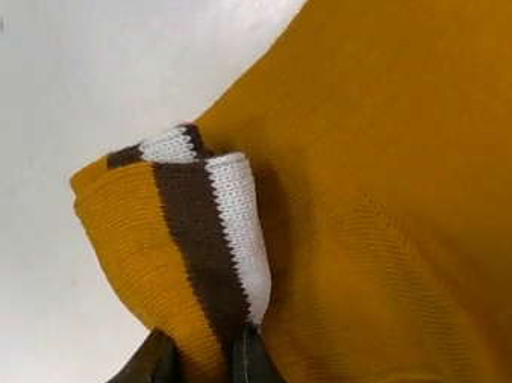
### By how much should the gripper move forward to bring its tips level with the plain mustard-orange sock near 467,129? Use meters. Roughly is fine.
Close to 0.02m.

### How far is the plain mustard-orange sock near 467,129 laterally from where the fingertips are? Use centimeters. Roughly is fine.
Close to 5cm to the right.

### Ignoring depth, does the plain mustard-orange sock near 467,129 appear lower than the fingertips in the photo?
No.

